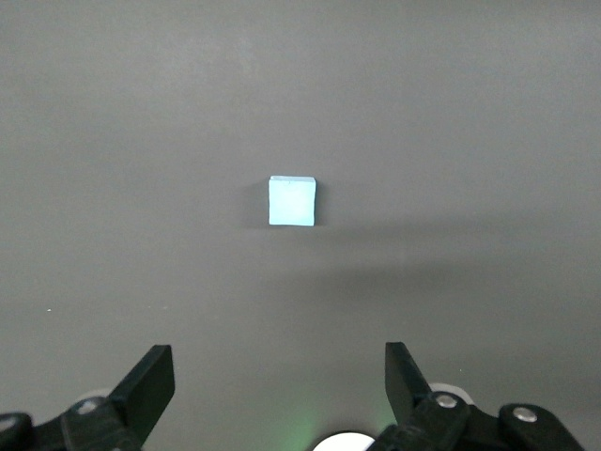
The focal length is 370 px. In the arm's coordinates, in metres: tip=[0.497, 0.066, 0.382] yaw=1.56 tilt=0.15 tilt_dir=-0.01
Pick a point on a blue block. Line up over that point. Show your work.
Blue block: pixel (291, 202)
Spot straight below the gripper: (295, 217)
Gap right in the picture ≈ -0.005 m
Gap up in the picture ≈ 0.022 m
Picture right, in the arm's axes = (cos(yaw), sin(yaw)) = (cos(1.56), sin(1.56)) = (0.011, 1.000)
Picture up, in the arm's axes = (-sin(yaw), cos(yaw)) = (-1.000, 0.011)
Move = gap right × picture right + gap up × picture up = -0.005 × (0.011, 1.000) + 0.022 × (-1.000, 0.011) = (-0.022, -0.005) m
Goal = tip + move = (0.497, 0.066) + (-0.022, -0.005) = (0.475, 0.061) m
Distance to move = √((-0.022)² + (-0.005)²) = 0.023 m
Lined up to begin with (within 0.02 m)? 0.023 ≥ 0.02, so no
